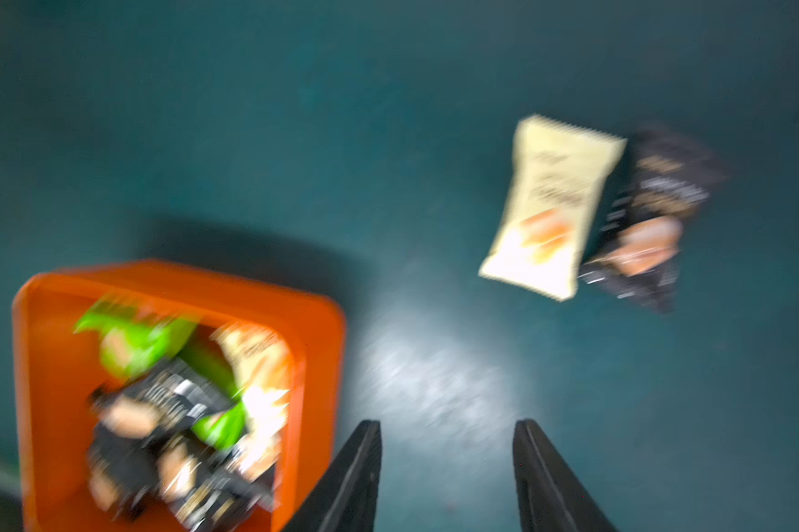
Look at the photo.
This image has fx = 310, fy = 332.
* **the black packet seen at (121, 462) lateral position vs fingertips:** 8.4 inches left
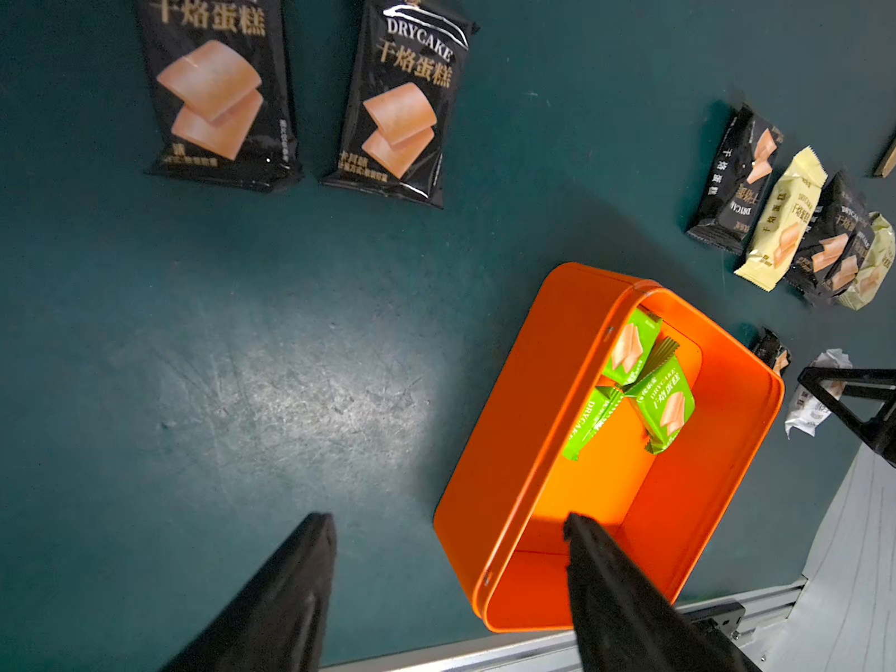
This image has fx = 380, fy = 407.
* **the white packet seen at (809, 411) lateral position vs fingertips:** 12.7 inches right
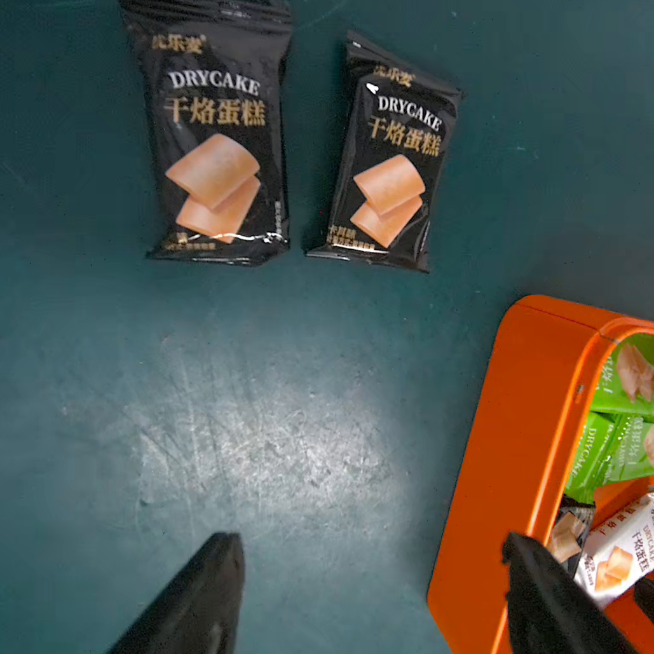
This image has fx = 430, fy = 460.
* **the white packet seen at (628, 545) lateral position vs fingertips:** 6.2 inches right
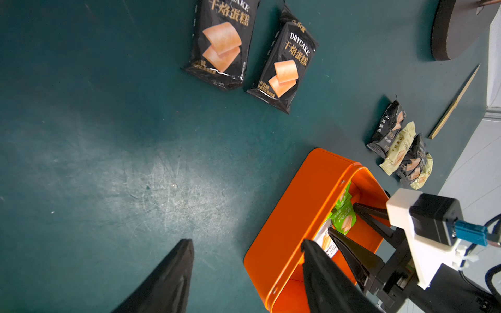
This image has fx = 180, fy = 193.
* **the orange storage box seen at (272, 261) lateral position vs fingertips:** 1.0 inches right
